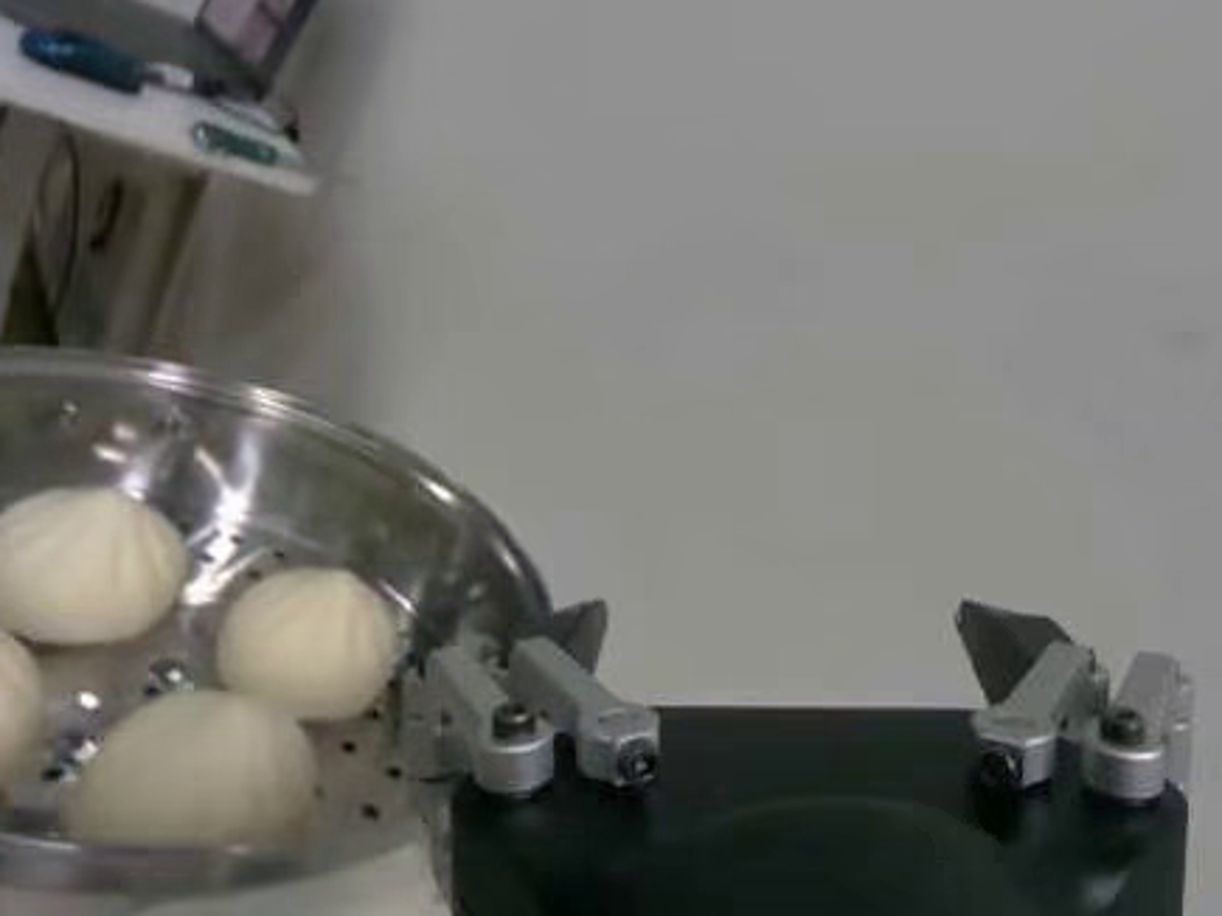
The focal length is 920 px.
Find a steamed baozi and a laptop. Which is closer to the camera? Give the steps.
Steamed baozi: at (74, 563), depth ≈ 37.3 cm
Laptop: at (231, 46), depth ≈ 121.3 cm
Comparison: 37.3 < 121.3
Closer: steamed baozi
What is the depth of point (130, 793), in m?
0.29
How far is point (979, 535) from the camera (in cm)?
49.4
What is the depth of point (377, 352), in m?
1.01
